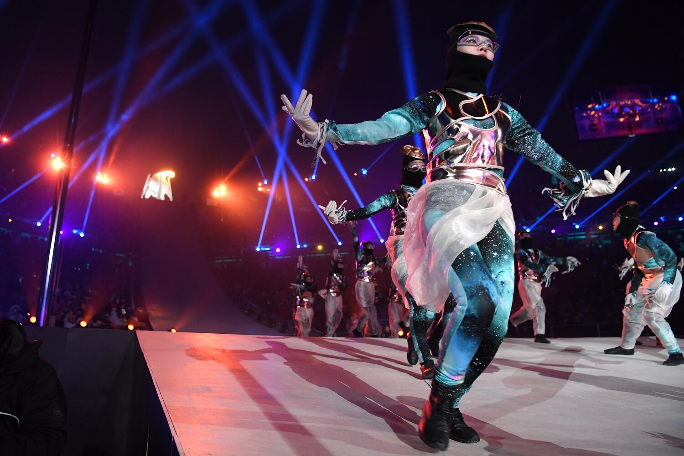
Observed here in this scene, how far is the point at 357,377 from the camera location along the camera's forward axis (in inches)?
145

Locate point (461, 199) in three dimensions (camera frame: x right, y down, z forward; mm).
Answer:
(635, -149, 2365)

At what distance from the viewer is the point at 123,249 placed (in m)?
22.9

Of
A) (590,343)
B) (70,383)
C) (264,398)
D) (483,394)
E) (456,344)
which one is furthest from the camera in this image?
(590,343)

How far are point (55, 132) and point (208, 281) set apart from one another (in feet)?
31.0

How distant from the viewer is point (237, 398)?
2.66 m

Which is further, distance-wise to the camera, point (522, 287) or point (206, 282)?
point (206, 282)

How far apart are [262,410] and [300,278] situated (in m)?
9.40

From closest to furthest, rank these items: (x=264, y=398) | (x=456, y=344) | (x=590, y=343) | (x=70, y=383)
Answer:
(x=456, y=344) → (x=264, y=398) → (x=70, y=383) → (x=590, y=343)

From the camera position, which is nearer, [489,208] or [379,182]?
[489,208]

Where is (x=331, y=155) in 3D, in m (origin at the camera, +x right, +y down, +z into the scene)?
(-0.49, -3.48, 21.45)

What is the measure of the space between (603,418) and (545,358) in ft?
9.46

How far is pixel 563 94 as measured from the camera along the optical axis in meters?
20.1

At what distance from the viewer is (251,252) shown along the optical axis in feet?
81.2

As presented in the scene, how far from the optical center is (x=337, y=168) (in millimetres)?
21984

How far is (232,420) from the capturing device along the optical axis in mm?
2176

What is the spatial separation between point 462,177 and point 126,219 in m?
23.9

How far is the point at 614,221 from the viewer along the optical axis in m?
6.23

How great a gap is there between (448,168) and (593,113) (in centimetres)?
2167

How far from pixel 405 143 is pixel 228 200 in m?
11.1

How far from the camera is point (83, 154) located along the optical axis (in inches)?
715

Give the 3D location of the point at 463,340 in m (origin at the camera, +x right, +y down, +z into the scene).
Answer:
(0.58, 0.54, 2.13)

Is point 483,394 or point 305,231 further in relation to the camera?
point 305,231
